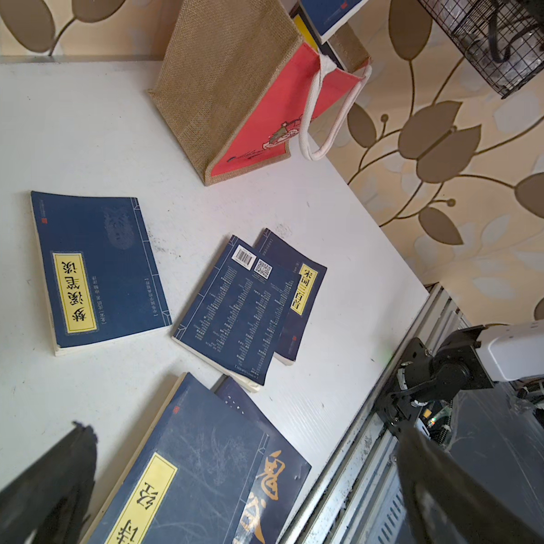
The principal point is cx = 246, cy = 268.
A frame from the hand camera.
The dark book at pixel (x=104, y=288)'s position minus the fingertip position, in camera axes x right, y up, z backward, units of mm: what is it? [-171, 31, -268]
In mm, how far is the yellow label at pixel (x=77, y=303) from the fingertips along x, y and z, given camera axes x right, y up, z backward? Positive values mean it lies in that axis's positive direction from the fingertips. [-190, 16, -243]
